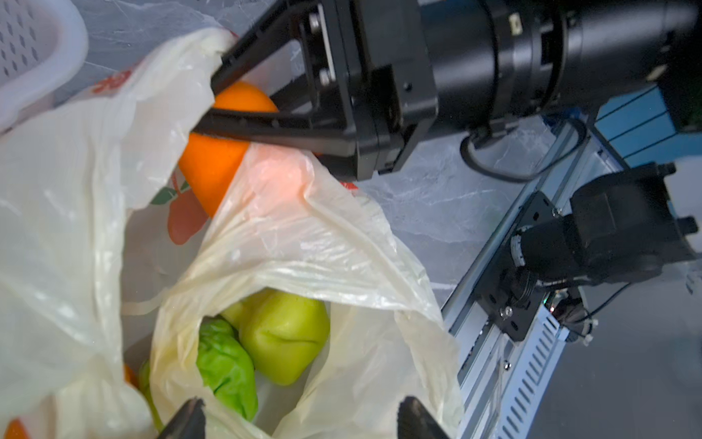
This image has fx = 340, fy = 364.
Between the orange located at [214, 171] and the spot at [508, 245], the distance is 0.382m.
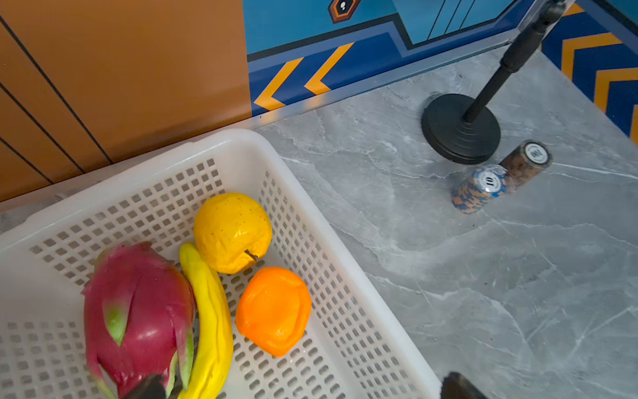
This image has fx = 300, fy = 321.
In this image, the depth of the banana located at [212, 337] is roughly 0.265m.
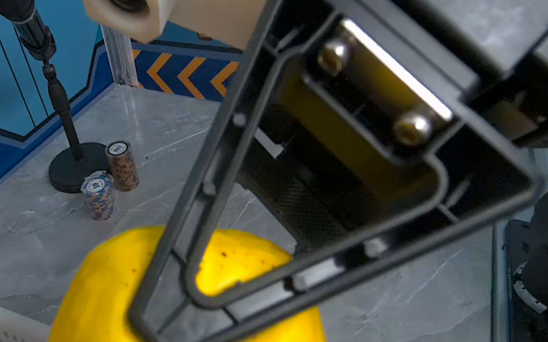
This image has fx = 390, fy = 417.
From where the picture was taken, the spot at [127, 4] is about 0.134m away.
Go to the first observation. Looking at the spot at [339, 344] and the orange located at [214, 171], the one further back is the spot at [339, 344].
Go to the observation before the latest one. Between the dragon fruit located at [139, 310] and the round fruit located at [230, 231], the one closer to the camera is the dragon fruit.
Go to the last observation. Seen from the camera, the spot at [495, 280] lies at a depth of 0.505m.
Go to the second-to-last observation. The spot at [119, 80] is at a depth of 0.322m.
